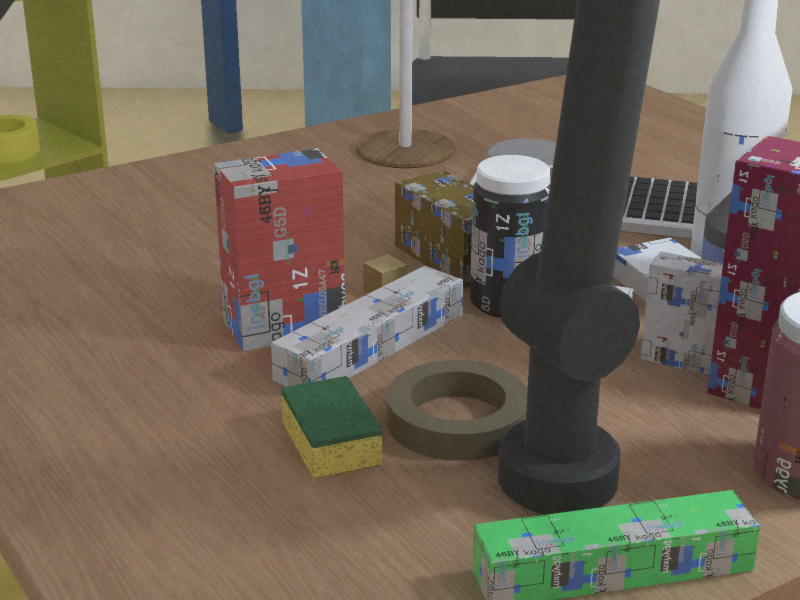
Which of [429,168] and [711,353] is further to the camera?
[429,168]

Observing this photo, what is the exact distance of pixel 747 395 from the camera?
3.578 feet

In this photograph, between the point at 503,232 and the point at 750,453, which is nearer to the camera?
the point at 750,453

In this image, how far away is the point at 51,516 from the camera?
0.96 metres

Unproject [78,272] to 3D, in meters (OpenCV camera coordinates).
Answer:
(-0.317, -0.027, 1.317)

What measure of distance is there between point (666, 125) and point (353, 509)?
0.91 meters

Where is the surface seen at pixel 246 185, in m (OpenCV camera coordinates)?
(-0.127, -0.095, 1.107)

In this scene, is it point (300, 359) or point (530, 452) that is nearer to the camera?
point (530, 452)

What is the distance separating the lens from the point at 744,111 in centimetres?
122.4

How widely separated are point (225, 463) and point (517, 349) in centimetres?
29.7

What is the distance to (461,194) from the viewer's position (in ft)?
4.30

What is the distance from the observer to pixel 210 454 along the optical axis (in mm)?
1029

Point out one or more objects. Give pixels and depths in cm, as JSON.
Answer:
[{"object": "box", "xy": [681, 311], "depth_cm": 112.6}]

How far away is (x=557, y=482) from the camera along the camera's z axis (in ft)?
3.09

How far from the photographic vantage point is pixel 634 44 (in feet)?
2.73

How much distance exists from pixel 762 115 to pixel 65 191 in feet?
2.50

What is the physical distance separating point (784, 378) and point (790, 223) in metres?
0.14

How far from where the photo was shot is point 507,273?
1205mm
